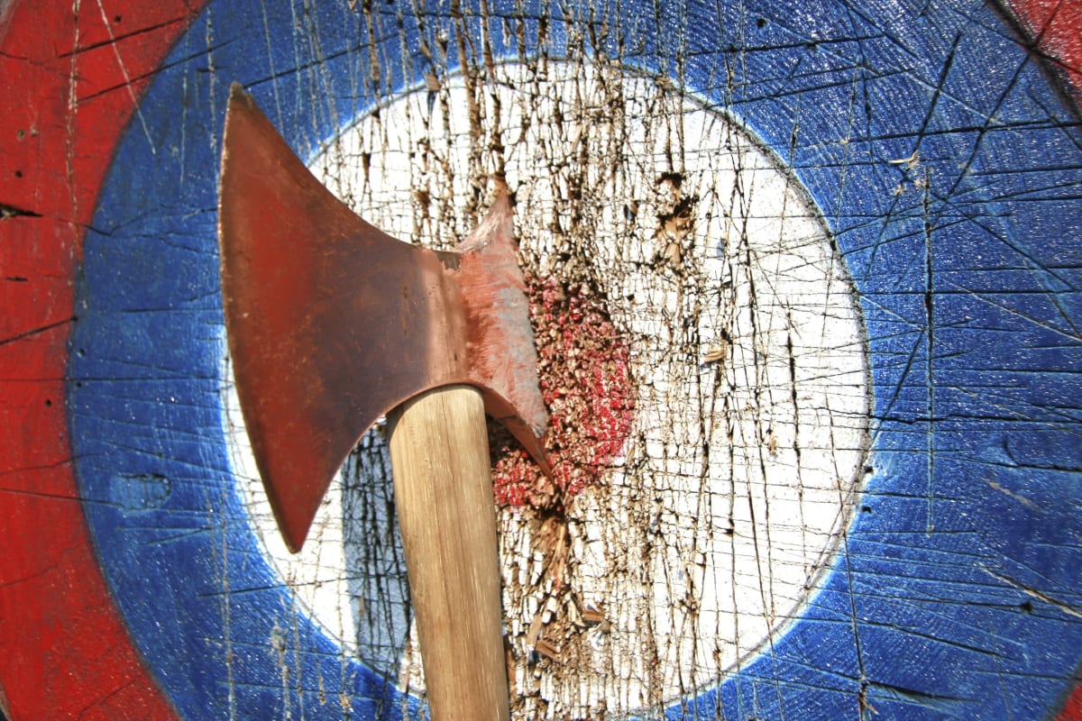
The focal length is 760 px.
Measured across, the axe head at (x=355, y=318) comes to 0.175m.
